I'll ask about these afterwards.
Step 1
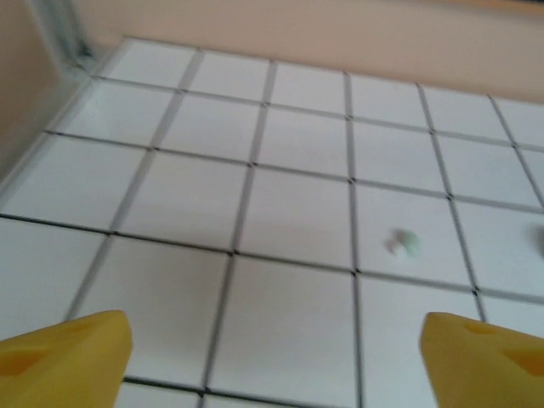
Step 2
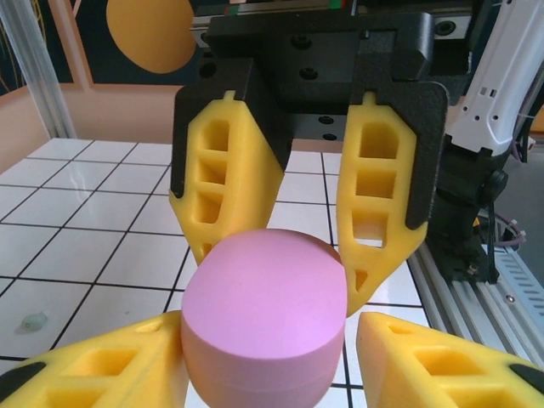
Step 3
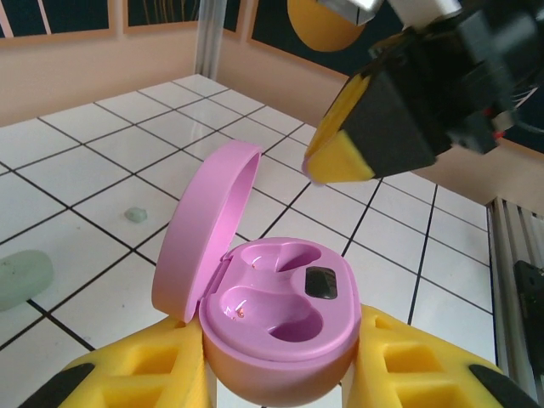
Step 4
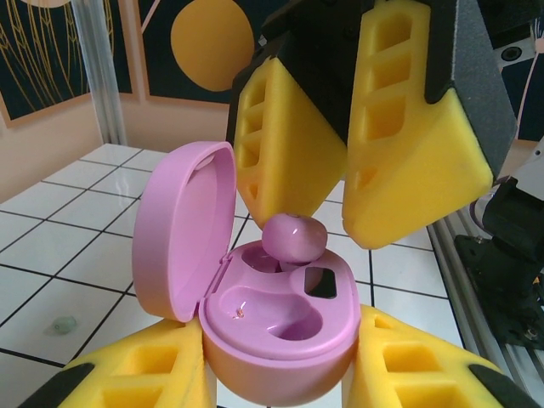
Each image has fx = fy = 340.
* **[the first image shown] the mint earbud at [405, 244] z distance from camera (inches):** 11.5
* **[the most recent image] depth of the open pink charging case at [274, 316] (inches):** 3.3
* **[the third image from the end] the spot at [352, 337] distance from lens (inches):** 14.2
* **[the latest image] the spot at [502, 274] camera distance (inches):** 16.8
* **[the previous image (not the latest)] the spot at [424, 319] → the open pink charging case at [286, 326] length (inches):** 14.6
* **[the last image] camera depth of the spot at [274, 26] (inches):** 5.2
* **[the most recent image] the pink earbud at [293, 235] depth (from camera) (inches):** 3.7
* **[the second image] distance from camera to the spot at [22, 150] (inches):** 27.0
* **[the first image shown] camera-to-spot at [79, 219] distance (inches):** 10.8
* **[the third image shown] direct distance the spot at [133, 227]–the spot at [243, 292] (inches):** 13.5
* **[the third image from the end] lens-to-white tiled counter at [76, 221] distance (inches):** 20.1
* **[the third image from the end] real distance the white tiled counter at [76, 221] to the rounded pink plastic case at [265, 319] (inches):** 20.8
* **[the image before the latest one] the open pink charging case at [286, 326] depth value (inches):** 3.2
